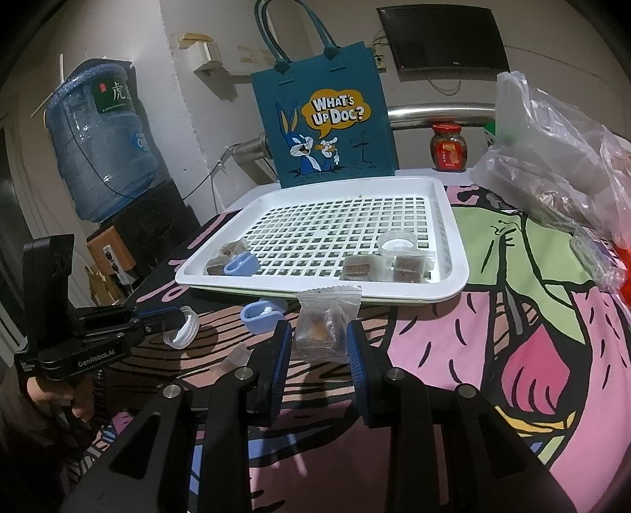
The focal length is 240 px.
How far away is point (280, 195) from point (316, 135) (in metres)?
0.161

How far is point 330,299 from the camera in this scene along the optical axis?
0.426 feet

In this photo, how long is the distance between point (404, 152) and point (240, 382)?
5.307ft

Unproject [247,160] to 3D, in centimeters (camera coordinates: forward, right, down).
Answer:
(63.2, -20.0, -30.0)

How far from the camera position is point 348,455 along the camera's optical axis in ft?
0.357

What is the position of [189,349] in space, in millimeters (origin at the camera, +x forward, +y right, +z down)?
(211, -129, 86)

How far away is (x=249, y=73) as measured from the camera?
623 millimetres

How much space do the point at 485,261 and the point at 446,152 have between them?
1.054ft

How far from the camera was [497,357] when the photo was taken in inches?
4.95

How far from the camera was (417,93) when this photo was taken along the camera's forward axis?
3.731 feet

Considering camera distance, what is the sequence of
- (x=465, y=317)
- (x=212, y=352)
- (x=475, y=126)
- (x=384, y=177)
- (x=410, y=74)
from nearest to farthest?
(x=465, y=317) → (x=212, y=352) → (x=384, y=177) → (x=475, y=126) → (x=410, y=74)

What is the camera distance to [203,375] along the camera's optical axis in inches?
7.15

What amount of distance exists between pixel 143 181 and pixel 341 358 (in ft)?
1.990

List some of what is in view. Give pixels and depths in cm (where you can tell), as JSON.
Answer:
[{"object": "white slotted tray", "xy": [454, 241], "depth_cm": 18.9}, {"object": "water bottle", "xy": [99, 138]}, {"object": "wrapped brown candy packet", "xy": [320, 330], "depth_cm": 11.7}, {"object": "small clear lid", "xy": [397, 242]}, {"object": "red-labelled jar", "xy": [448, 148], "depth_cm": 40.0}]

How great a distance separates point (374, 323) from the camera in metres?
0.188

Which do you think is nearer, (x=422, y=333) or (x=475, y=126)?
(x=422, y=333)

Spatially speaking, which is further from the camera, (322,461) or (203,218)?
(203,218)

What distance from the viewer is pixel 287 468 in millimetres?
108
